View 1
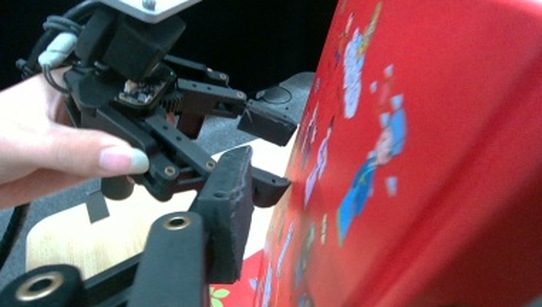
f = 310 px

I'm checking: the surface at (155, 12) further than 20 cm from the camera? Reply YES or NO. NO.
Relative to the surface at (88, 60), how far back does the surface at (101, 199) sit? 22.5 cm.
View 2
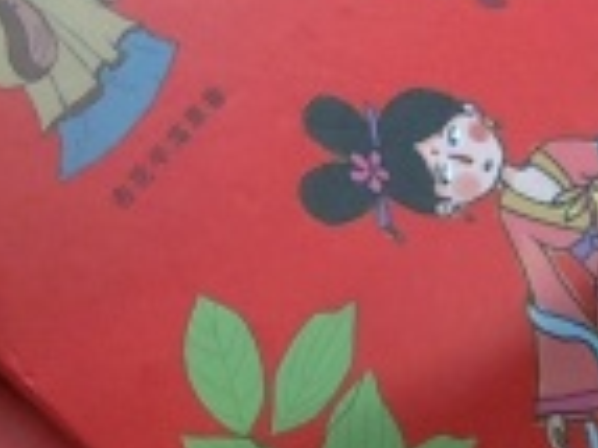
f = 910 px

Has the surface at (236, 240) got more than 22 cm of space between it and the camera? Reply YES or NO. NO.
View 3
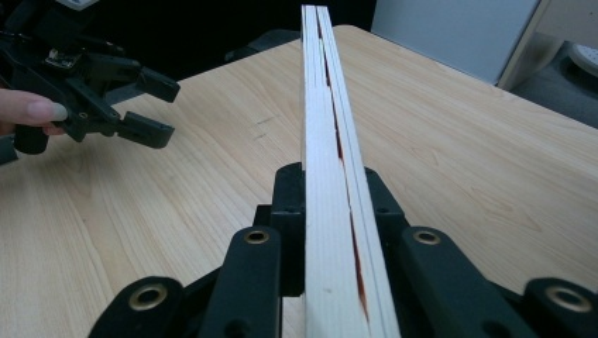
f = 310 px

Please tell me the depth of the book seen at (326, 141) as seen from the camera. 9.7 cm.
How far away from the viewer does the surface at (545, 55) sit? 148.6 cm.
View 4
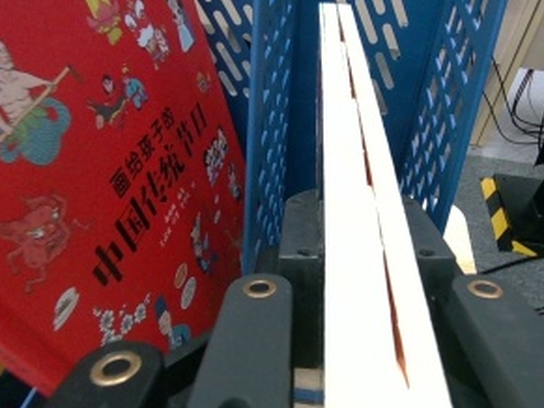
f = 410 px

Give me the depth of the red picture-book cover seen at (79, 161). 13.7 cm.
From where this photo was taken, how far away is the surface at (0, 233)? 11.1 cm.
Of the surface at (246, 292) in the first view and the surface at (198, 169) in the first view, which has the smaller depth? The surface at (198, 169) in the first view.
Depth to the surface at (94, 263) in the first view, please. 31.4 cm.
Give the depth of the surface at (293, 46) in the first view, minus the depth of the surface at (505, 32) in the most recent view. 39.4 cm.
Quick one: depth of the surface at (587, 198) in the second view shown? 9.6 cm.
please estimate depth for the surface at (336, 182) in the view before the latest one 8.4 cm.
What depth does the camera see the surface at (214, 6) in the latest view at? 24.2 cm.
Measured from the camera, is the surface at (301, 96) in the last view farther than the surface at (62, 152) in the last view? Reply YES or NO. YES.
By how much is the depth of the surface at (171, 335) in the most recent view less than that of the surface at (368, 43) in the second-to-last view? 30.9 cm.
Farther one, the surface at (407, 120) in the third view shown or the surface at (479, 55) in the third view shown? The surface at (479, 55) in the third view shown.
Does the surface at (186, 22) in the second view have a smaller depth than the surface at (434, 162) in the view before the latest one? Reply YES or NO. YES.
